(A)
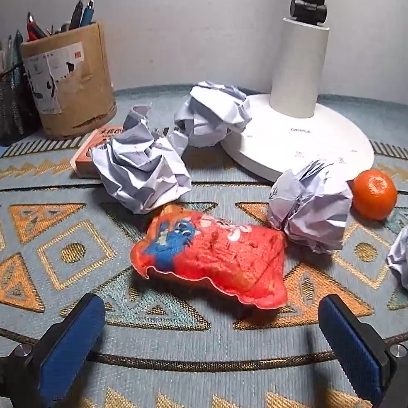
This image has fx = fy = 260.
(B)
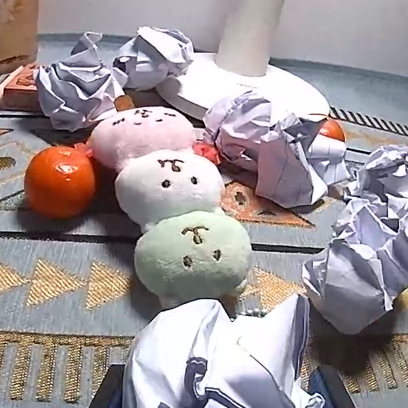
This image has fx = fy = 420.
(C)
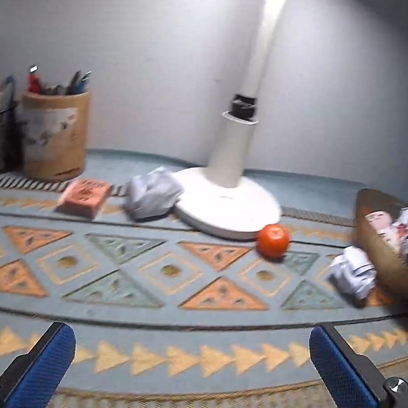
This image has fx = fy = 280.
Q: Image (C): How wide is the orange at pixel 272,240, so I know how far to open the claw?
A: 3.7 cm
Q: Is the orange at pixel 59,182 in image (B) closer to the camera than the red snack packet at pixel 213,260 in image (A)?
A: no
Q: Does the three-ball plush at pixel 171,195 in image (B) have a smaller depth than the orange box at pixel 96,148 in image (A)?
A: no
